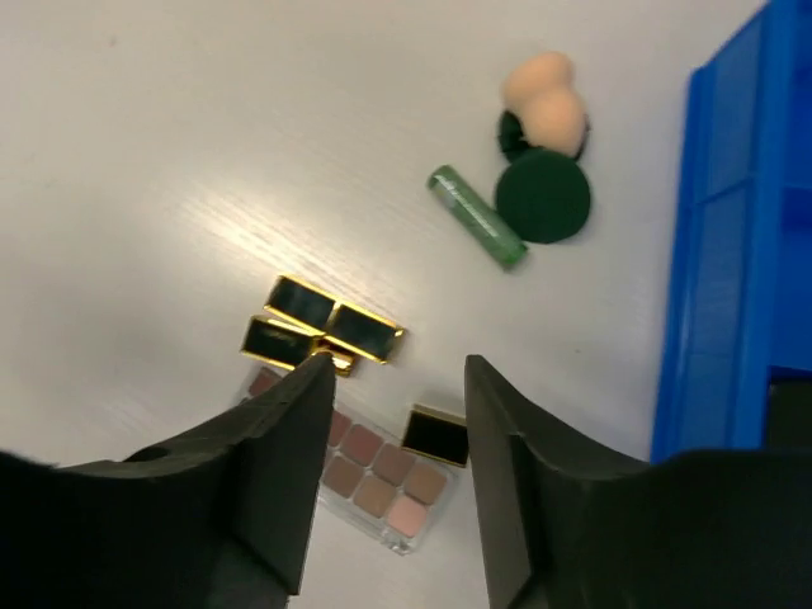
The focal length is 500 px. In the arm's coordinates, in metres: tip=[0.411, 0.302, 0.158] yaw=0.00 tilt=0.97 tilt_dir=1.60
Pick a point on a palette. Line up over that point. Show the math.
Palette: at (390, 491)
Where the gripper would land: (420, 356)
Error right in the image ≈ -0.017 m
Error up in the image ≈ -0.076 m
Image right, in the arm's axes = (cos(yaw), sin(yaw)) = (cos(0.00), sin(0.00)) = (1.000, 0.000)
Image up, in the arm's axes = (-sin(yaw), cos(yaw)) = (0.000, 1.000)
Move = error right · image right + error up · image up = -0.017 · (1.000, 0.000) + (-0.076) · (0.000, 1.000) = (-0.017, -0.076) m
New position = tip + move = (0.411, 0.302) + (-0.017, -0.076) = (0.394, 0.226) m
Distance to move = √((-0.017)² + (-0.076)²) = 0.078 m
Lined up before the move (within 0.02 m)? 0.078 ≥ 0.02, so no
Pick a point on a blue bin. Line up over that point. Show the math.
Blue bin: at (740, 297)
Where the gripper would land: (420, 356)
Error right in the image ≈ 0.139 m
Error up in the image ≈ 0.026 m
Image right, in the arm's axes = (cos(yaw), sin(yaw)) = (cos(0.00), sin(0.00)) = (1.000, 0.000)
Image up, in the arm's axes = (-sin(yaw), cos(yaw)) = (0.000, 1.000)
Move = error right · image right + error up · image up = 0.139 · (1.000, 0.000) + 0.026 · (0.000, 1.000) = (0.139, 0.026) m
New position = tip + move = (0.411, 0.302) + (0.139, 0.026) = (0.550, 0.328) m
Distance to move = √(0.139² + 0.026²) = 0.141 m
Lined up before the move (within 0.02 m)? 0.141 ≥ 0.02, so no
